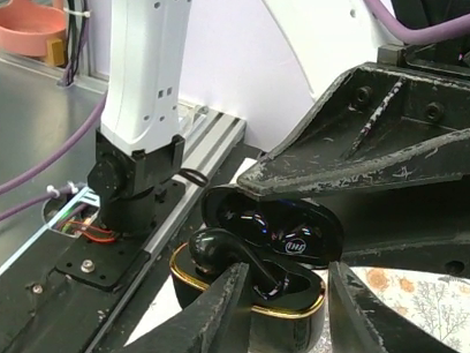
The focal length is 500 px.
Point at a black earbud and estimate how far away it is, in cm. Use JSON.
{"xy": [217, 248], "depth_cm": 15.3}
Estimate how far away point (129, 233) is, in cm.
58.2
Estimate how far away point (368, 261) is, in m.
0.186
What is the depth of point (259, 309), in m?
0.149
